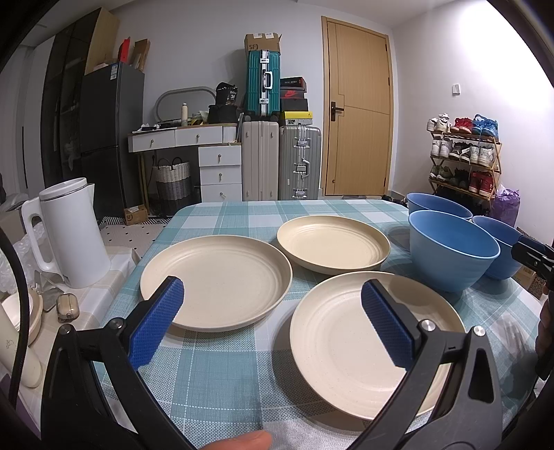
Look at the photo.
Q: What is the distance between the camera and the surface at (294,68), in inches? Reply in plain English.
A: The surface at (294,68) lies at roughly 79.2 in from the camera.
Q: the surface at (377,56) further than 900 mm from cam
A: yes
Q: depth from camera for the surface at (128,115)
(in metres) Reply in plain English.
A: The surface at (128,115) is at a depth of 1.680 m.
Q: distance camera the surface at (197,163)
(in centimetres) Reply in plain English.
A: From the viewpoint of this photo, the surface at (197,163) is 202.3 cm away.
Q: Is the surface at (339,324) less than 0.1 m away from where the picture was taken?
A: no
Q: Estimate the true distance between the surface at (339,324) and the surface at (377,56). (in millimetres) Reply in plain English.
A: distance from the surface at (339,324) to the surface at (377,56) is roughly 3271 mm
